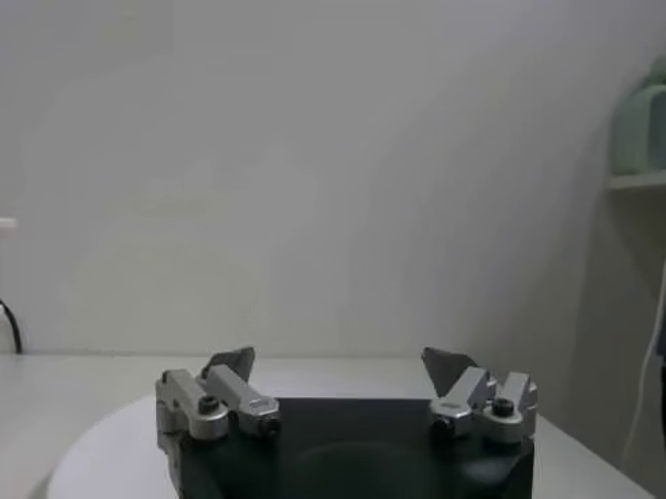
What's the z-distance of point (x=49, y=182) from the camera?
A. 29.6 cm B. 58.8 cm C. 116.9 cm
B

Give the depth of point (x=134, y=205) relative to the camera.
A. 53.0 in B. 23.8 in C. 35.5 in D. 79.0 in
B

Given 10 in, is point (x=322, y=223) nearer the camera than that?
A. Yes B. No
B

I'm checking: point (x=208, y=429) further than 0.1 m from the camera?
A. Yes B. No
A

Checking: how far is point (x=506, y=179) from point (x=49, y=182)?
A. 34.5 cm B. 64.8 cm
B

